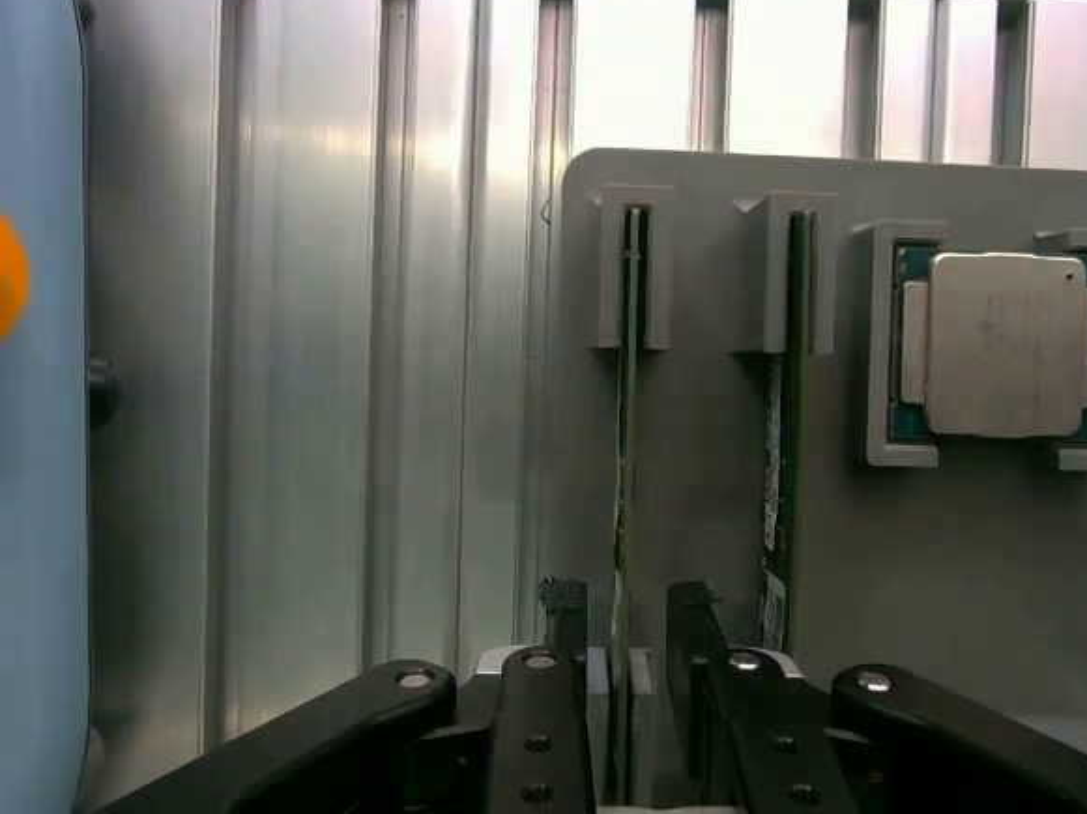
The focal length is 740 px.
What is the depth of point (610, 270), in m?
0.16
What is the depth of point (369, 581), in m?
0.19
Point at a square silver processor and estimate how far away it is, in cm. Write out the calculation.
Position in the image: (1003, 341)
Opposite edges: (995, 253), (995, 436)
Span in pixels = 436 - 253 = 183 px
Actual span ≈ 4.3 cm
Distance from the camera = focal length × actual span / span in pixels = 740 × 4.3 / 183 = 17.4 cm
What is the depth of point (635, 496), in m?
0.18
